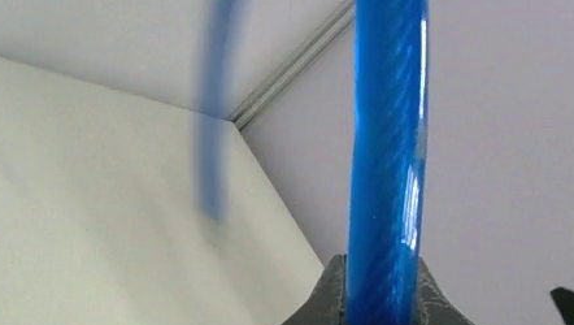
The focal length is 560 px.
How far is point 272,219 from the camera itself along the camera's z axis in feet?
2.977

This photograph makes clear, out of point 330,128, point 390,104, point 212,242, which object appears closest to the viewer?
point 390,104

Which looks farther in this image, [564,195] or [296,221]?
[296,221]

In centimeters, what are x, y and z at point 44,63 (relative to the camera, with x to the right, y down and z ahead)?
(-29.3, -12.1, 76.1)

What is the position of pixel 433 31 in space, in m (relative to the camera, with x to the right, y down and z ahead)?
(0.239, -0.214, 0.902)

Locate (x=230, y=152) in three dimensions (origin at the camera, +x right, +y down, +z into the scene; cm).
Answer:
(-8.9, -1.5, 96.4)

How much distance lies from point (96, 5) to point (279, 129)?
39.6cm

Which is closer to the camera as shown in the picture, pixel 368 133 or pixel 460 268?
pixel 368 133

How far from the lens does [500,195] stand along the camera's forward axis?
81.8 cm

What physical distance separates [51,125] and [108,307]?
9.54 inches

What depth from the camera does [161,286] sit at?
24.57 inches

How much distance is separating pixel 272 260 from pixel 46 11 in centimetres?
41.5

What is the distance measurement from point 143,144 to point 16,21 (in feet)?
0.651

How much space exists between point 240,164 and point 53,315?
0.483 m

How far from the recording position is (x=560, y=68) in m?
0.787

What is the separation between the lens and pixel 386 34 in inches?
3.53

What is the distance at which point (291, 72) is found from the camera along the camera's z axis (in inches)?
40.06

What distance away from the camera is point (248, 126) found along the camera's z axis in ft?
3.515

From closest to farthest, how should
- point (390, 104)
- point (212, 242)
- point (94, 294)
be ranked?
point (390, 104) < point (94, 294) < point (212, 242)

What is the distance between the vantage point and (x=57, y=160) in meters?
0.654

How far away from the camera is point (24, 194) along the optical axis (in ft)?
1.924

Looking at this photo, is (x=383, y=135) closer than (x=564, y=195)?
Yes

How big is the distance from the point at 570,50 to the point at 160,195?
0.615 metres
